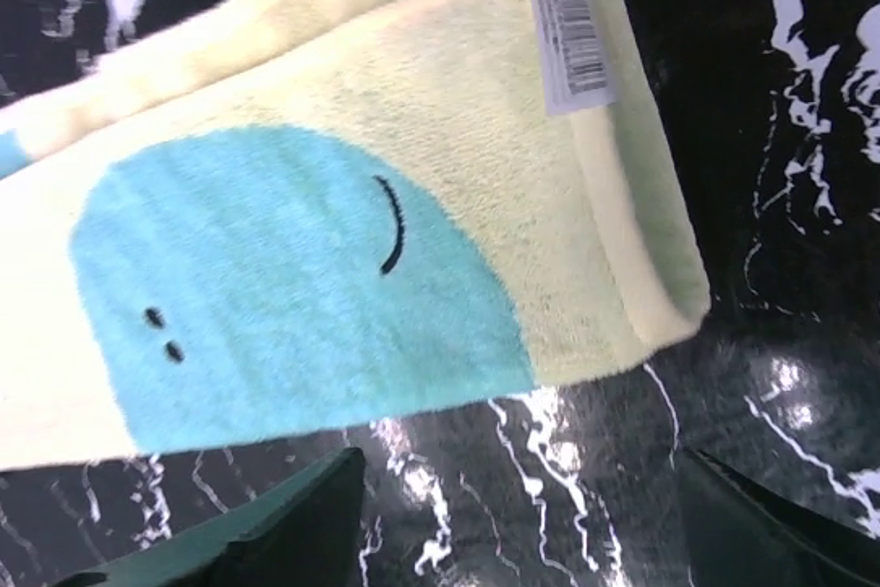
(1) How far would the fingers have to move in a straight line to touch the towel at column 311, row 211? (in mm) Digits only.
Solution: 106
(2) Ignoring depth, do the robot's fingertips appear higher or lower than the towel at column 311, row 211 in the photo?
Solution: lower
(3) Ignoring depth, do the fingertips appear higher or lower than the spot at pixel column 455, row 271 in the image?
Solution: lower
